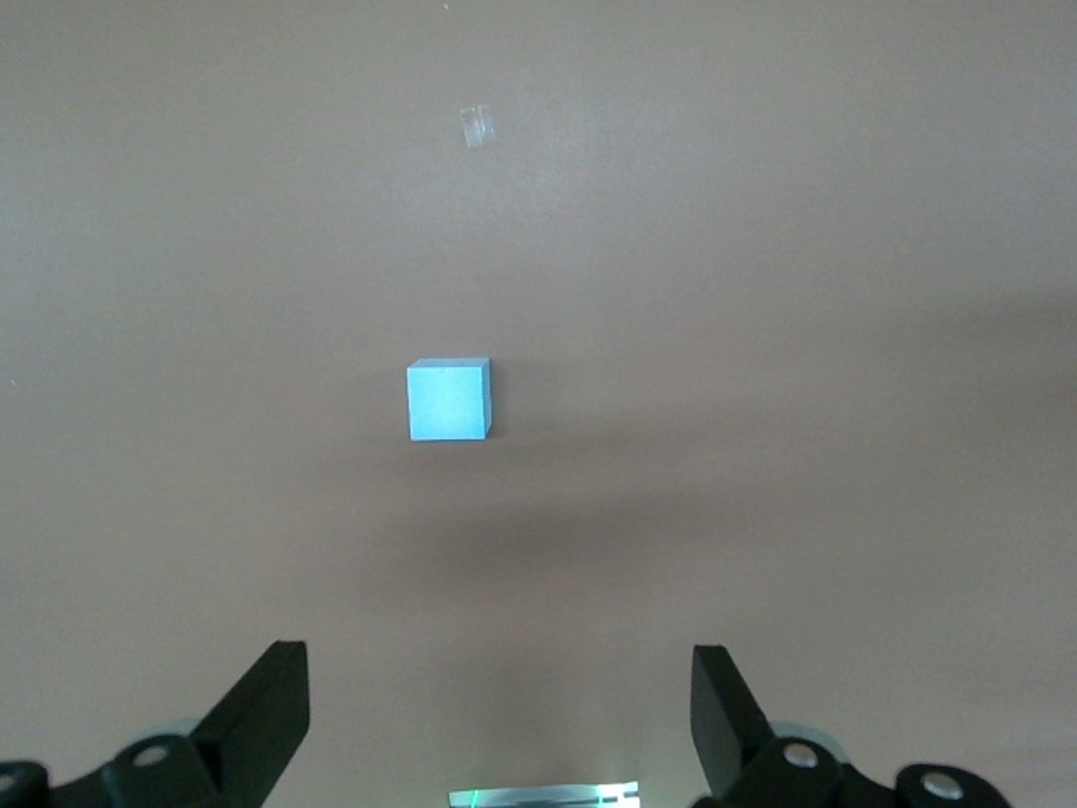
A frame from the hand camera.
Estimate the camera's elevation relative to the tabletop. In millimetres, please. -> 566 millimetres.
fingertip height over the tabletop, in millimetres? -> 420 millimetres.
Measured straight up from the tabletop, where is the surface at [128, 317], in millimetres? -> 0 millimetres.
